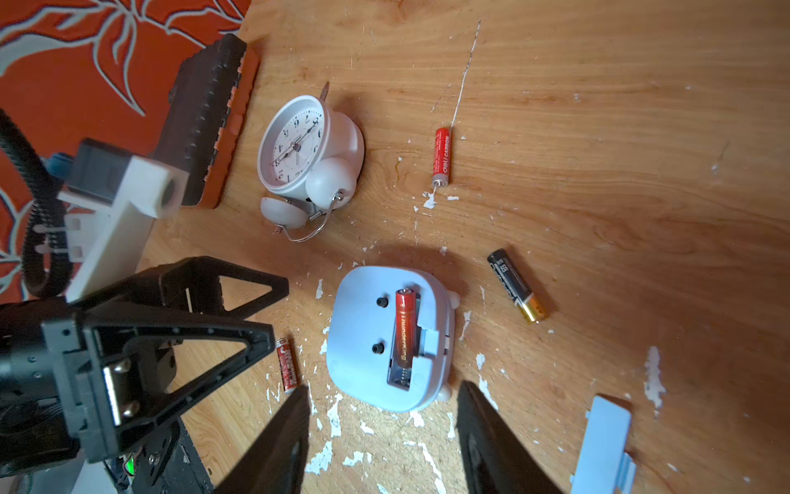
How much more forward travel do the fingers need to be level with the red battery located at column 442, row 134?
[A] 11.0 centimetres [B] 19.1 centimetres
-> B
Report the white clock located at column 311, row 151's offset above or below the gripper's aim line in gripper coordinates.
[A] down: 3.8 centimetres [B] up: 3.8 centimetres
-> B
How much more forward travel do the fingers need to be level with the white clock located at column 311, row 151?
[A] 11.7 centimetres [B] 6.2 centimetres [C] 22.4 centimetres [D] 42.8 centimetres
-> C
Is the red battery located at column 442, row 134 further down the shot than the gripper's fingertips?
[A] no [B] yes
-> A
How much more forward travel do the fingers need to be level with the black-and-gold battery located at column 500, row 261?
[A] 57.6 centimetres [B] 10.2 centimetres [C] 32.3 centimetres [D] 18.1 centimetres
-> B
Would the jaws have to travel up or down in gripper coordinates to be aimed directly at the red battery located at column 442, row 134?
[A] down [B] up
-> B
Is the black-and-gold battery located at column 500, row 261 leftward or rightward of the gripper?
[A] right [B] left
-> A
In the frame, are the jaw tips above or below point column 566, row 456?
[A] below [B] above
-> B
